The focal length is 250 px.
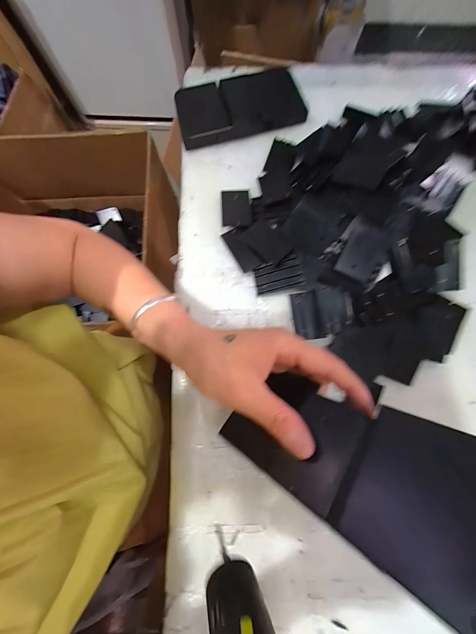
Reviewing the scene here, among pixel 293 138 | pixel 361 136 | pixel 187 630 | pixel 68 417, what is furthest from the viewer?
pixel 293 138

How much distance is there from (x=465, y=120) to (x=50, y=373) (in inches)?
20.54

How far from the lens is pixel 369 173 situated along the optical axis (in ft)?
0.92

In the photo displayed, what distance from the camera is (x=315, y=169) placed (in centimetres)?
30.3

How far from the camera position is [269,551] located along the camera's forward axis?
0.810 feet

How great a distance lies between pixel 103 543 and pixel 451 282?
0.45 m

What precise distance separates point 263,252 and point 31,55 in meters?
1.45

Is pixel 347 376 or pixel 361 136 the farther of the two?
pixel 361 136

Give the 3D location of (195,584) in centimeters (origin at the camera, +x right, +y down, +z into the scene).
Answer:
(-4.0, 25.3, 24.0)

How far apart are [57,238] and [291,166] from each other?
0.28 m

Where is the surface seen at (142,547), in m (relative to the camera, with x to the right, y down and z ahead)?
(-0.147, 0.358, 0.393)

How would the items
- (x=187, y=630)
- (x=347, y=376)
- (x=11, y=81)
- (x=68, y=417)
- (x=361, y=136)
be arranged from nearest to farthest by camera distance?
(x=347, y=376), (x=68, y=417), (x=187, y=630), (x=361, y=136), (x=11, y=81)

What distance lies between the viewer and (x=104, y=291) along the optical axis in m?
0.24

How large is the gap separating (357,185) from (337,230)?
5.3 centimetres

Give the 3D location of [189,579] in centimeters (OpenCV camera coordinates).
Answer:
(-4.6, 25.0, 24.1)

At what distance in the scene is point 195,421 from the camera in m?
0.27

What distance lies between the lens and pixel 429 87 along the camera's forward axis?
1.073 feet

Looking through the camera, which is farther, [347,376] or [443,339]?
[443,339]

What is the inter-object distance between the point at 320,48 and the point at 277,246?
56.00 inches

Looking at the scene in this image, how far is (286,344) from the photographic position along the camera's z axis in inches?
6.86

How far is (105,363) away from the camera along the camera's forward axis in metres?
0.32

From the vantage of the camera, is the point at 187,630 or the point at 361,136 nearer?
the point at 187,630

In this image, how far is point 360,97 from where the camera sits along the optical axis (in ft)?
1.11
